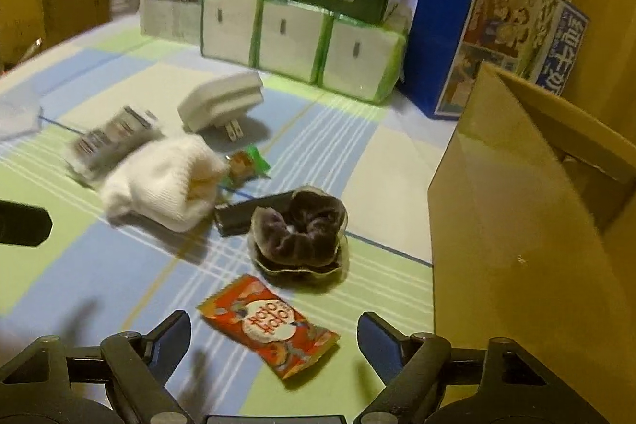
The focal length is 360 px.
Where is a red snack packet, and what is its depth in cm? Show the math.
Location: (270, 339)
Opposite edges: (249, 348), (285, 301)
Size in pixels = sqrt((285 - 249)^2 + (348 - 301)^2) = 59 px
Physical size ≈ 3.1 cm
Depth = focal length * physical size / size in pixels = 360 * 3.1 / 59 = 18.9 cm
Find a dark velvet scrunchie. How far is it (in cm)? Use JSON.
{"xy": [299, 231], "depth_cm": 21.3}
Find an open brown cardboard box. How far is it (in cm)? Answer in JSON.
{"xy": [534, 236], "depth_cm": 11.6}
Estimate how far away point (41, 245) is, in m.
0.209
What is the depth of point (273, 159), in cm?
30.0
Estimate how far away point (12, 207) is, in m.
0.126
